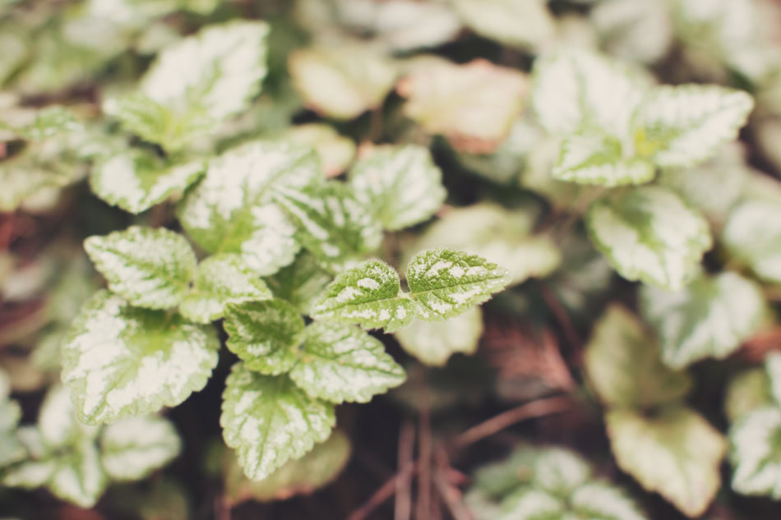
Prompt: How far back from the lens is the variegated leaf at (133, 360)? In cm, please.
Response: I'd say 19.3 cm.

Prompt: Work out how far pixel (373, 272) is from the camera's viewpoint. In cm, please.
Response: Its depth is about 18.4 cm.

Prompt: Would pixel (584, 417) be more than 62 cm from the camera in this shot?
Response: no

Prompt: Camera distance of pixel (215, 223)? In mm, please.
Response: The depth is 213 mm.

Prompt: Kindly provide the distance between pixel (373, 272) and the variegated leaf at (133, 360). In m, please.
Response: I get 0.074 m.

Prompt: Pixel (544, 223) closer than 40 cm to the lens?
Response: yes

